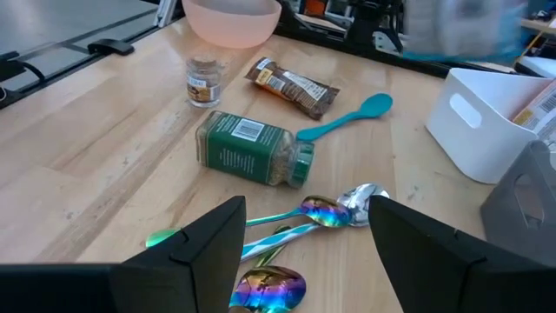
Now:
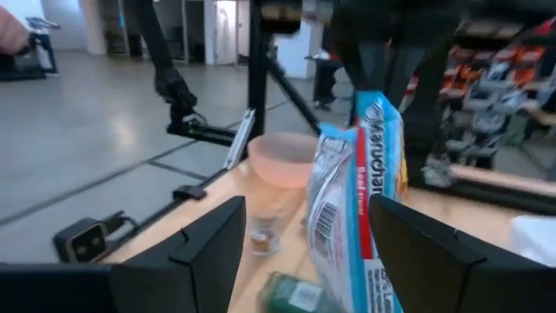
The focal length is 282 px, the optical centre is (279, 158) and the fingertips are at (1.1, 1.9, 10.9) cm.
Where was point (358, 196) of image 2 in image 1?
out of view
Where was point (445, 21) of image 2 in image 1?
out of view
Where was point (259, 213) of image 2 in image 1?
[195, 57]
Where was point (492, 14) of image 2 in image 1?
out of view
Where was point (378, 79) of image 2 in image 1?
out of view
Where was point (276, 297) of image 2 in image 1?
[217, 131]
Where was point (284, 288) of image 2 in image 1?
[226, 123]
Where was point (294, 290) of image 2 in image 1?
[237, 125]
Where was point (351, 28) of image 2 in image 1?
out of view
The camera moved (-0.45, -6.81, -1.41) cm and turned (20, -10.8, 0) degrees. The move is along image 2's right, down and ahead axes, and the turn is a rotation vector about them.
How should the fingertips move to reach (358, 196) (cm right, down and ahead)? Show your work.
Same point in image 1: out of view, so can't triangulate
Depth ≈ 14.0 cm
Right of the camera = (x - centre x) × depth / focal length = (358 - 279) × 14.0 / 282 = 3.9 cm
Down from the camera = (y - centre y) × depth / focal length = (196 - 158) × 14.0 / 282 = 1.9 cm
Offset = (right, down, depth) - fingertips = (3.9, 1.9, 14.0) - (1.1, 1.9, 10.9) = (2.8, 0.0, 3.1) cm
Between the fingers? no
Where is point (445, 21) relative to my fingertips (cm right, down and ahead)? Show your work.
Same point in image 1: out of view, so can't triangulate
Depth ≈ 16.6 cm
Right of the camera ≈ 9.9 cm
Down from the camera ≈ -8.2 cm
Offset = (right, down, depth) - fingertips = (9.9, -8.2, 16.6) - (1.1, 1.9, 10.9) = (8.8, -10.1, 5.7) cm
Between the fingers? no
